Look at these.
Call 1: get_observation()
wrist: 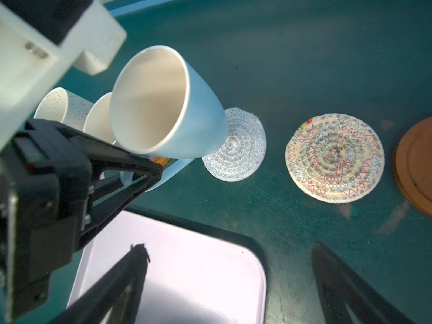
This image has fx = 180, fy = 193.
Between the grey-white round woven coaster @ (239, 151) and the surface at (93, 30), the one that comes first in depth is the surface at (93, 30).
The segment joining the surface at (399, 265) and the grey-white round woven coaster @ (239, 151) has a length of 21 centimeters.
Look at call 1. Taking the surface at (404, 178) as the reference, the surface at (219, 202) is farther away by 8 centimeters.
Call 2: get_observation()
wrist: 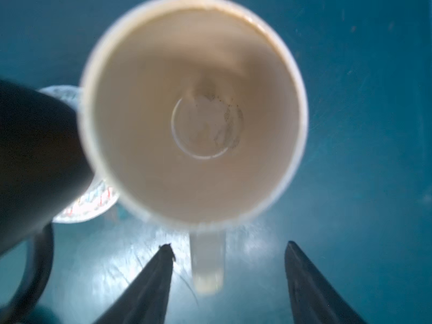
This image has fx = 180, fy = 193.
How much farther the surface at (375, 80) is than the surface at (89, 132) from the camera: 10 centimeters.
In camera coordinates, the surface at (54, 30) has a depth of 15 centimeters.
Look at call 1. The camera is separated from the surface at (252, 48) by 30 centimeters.
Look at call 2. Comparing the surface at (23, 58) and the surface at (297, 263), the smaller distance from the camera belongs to the surface at (297, 263).
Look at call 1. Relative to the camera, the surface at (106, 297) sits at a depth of 7 centimeters.
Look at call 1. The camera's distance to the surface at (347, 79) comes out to 23 centimeters.
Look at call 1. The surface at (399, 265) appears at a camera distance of 18 centimeters.
